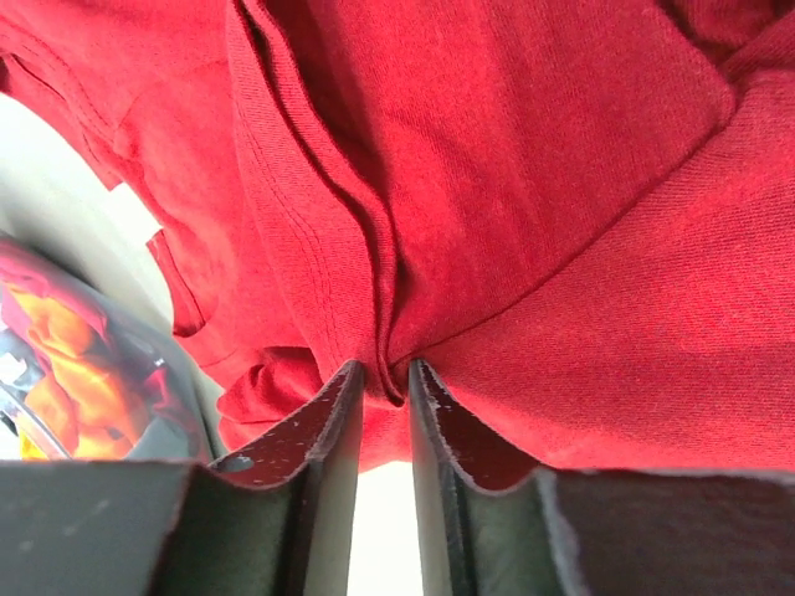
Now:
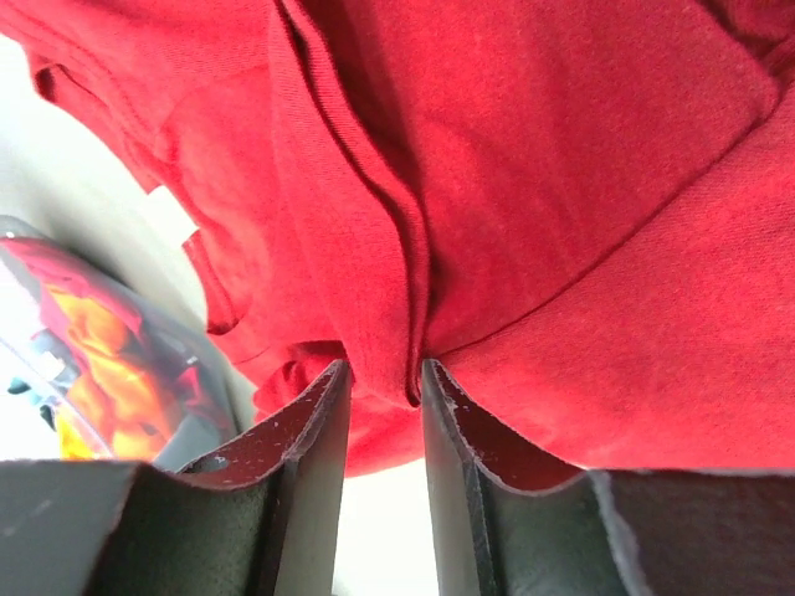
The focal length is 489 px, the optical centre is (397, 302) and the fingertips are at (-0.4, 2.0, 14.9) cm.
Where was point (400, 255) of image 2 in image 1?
[367, 260]
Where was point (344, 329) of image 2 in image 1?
[311, 334]
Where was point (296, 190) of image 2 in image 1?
[258, 193]
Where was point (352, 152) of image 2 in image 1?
[315, 154]
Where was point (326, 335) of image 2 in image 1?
[292, 341]
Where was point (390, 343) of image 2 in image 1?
[358, 349]
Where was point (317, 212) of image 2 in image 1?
[281, 216]
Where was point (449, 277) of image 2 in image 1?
[411, 283]
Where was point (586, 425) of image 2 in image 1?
[542, 433]
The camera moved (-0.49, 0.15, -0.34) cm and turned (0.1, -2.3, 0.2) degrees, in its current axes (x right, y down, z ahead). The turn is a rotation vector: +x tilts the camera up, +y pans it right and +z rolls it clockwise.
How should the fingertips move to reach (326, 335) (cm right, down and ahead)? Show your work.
In image 1: (292, 341)
Lens distortion: small
Without the rotation = (292, 341) rotated by (-0.1, 2.3, -0.2) degrees = (312, 342)
Parallax in x = 312 - 326 = -14 px
Pixels from centre = 312 - 397 = -85 px
Depth = (focal length * move right - pixels from centre * move ahead) / parallax = (489 * (-0.49) - (-85) * (-0.34)) / (-14) = (-239.61 - 28.9) / (-14) = -268.51 / (-14) = 19.2 cm
Right of the camera = (x - centre x) * depth / focal length = (326 - 397) * 19.2 / 489 = -2.8 cm
Down from the camera = (y - centre y) * depth / focal length = (335 - 302) * 19.2 / 489 = 1.3 cm
From the fingertips = (right, down, depth) - fingertips = (-2.8, 1.3, 19.2) - (-0.4, 2.0, 14.9) = (-2.4, -0.7, 4.3) cm
Between the fingers? no
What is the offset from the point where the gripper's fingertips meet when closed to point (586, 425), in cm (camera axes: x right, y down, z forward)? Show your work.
In image 1: (542, 433)
Lens distortion: small, but the shift is too small to rely on once the turn is undone
Depth by eye ~ 13.8 cm
Right of the camera = (x - centre x) * depth / focal length = (586 - 397) * 13.8 / 489 = 5.3 cm
Down from the camera = (y - centre y) * depth / focal length = (425 - 302) * 13.8 / 489 = 3.5 cm
From the fingertips = (right, down, depth) - fingertips = (5.3, 3.5, 13.8) - (-0.4, 2.0, 14.9) = (5.7, 1.5, -1.1) cm
Between the fingers? no
